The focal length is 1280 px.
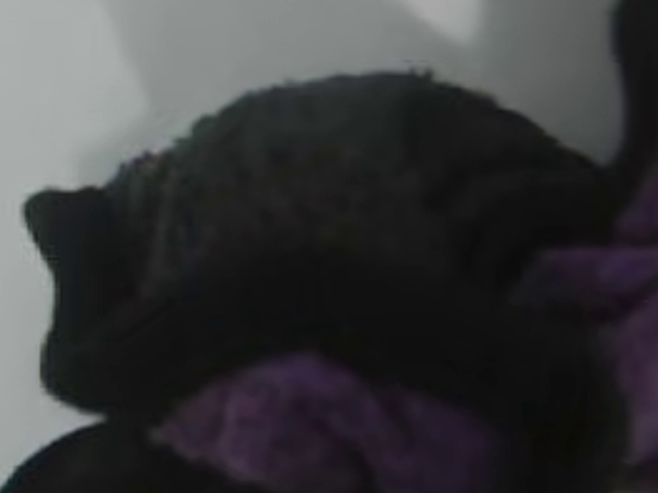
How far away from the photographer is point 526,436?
0.10m

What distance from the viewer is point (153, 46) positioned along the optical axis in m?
0.16

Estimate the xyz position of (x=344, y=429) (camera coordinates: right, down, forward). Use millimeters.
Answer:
(1, 14, 96)

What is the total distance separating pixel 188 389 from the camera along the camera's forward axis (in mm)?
101

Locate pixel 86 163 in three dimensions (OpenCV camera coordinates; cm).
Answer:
(-3.1, -1.0, 16.3)

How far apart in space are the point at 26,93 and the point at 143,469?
7.3 centimetres

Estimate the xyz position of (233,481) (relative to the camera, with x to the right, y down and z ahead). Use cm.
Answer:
(-0.7, 1.8, 9.9)

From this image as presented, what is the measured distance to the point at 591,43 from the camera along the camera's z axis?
5.55 inches

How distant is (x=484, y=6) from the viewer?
14.5 cm

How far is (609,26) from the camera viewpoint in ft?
0.46

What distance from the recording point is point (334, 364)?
0.321ft

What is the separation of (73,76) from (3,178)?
0.65 inches

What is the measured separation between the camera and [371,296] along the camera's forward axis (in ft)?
0.32

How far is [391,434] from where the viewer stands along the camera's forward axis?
96 millimetres
